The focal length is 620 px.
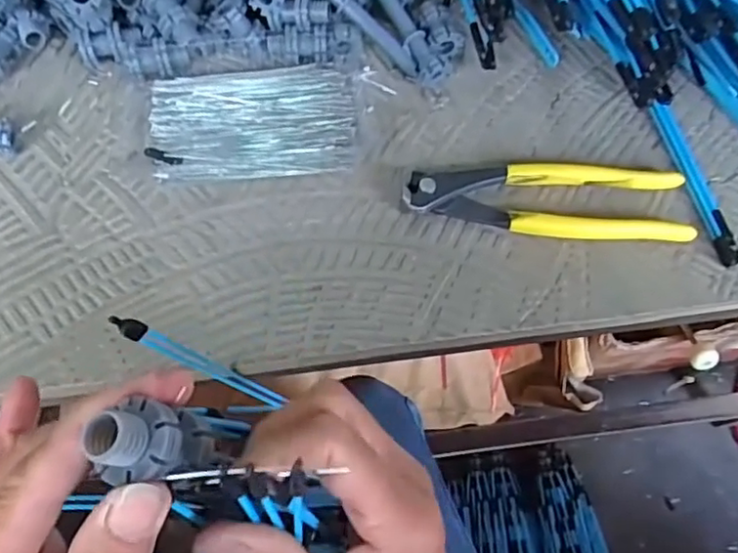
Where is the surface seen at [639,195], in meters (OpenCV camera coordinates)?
(0.163, -0.049, 0.377)

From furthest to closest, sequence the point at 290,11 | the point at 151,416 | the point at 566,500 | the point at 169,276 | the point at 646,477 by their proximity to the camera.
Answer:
the point at 646,477, the point at 566,500, the point at 290,11, the point at 169,276, the point at 151,416

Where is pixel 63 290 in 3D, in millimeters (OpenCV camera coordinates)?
(-166, 8, 339)

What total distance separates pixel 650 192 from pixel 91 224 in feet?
1.081

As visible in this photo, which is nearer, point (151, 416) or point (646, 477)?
point (151, 416)

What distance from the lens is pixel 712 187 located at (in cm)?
38.0

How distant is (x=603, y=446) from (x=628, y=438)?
0.044 metres

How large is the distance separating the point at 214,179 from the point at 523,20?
0.234 meters

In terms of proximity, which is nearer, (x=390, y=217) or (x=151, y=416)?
(x=151, y=416)

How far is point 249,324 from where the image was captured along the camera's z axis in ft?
1.103

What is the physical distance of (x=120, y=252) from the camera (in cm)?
34.9

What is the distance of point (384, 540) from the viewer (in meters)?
0.205

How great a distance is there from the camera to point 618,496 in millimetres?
1011

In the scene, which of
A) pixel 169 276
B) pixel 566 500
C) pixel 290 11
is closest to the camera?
pixel 169 276

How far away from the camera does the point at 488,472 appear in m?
0.945

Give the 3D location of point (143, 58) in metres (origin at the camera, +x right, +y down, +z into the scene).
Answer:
(-0.139, -0.135, 0.385)

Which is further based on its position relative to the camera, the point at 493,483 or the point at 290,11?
the point at 493,483

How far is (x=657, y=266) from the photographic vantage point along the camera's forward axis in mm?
358

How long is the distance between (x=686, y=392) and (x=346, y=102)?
92.1 centimetres

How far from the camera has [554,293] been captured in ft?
1.142

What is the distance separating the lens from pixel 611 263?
0.356 meters

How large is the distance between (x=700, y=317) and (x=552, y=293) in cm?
8.3

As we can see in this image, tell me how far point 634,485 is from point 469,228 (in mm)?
828
